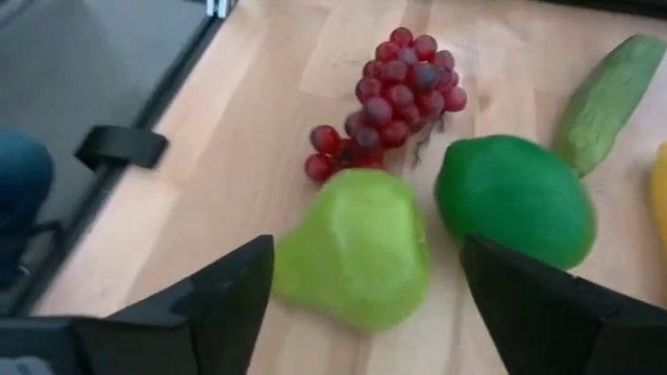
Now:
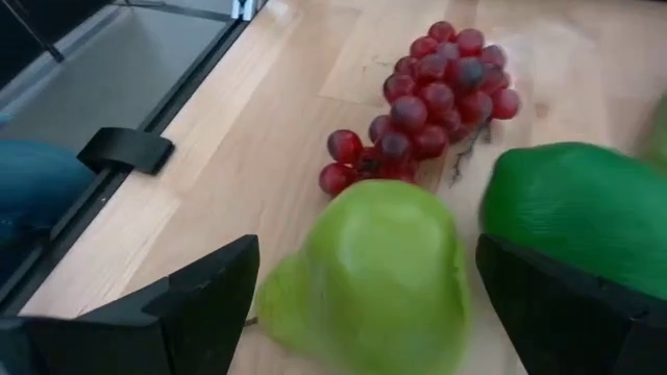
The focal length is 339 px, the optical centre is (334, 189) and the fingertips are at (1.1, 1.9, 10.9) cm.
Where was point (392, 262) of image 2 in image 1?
[373, 235]
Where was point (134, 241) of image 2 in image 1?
[142, 230]
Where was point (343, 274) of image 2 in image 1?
[336, 248]
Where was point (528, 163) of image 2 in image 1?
[470, 152]
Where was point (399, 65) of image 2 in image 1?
[367, 68]
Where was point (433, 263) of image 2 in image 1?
[402, 232]
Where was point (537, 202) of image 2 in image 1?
[475, 183]
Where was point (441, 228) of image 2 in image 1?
[408, 208]
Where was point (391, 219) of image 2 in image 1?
[371, 200]
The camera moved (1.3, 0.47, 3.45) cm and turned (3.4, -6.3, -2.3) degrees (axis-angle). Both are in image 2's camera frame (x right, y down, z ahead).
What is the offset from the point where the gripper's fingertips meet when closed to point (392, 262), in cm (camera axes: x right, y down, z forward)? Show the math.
Match in image 1: (373, 235)
Lens distortion: small
With the camera's turn undone = (373, 235) rotated by (-3.4, 6.3, 2.3) degrees = (410, 259)
Shift in x = 410 - 392 = 18 px
Pixels from centre = 410 - 334 = 76 px
Depth = (focal length × move right - pixels from centre × move ahead) / shift = (339 × 1.3 - 76 × 3.45) / 18 = (440.7 - 262.2) / 18 = 178.5 / 18 = 9.9 cm
Right of the camera = (x - centre x) × depth / focal length = (392 - 334) × 9.9 / 339 = 1.7 cm
Down from the camera = (y - centre y) × depth / focal length = (262 - 189) × 9.9 / 339 = 2.1 cm
Offset = (right, down, depth) - fingertips = (1.7, 2.1, 9.9) - (1.1, 1.9, 10.9) = (0.6, 0.2, -1.0) cm
Between the fingers? yes
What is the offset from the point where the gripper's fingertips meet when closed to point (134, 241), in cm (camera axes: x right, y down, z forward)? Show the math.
Match in image 1: (142, 230)
Lens distortion: small
With the camera's turn undone = (142, 230) rotated by (-3.4, 6.3, 2.3) degrees = (185, 241)
Shift in x = 185 - 134 = 51 px
Pixels from centre = 185 - 334 = -149 px
Depth = (focal length × move right - pixels from centre × move ahead) / shift = (339 × 1.3 - (-149) × 3.45) / 51 = (440.7 - (-514.05)) / 51 = 954.75 / 51 = 18.7 cm
Right of the camera ≈ -11.2 cm
Down from the camera ≈ 2.9 cm
Offset = (right, down, depth) - fingertips = (-11.2, 2.9, 18.7) - (1.1, 1.9, 10.9) = (-12.3, 1.0, 7.8) cm
Between the fingers? no
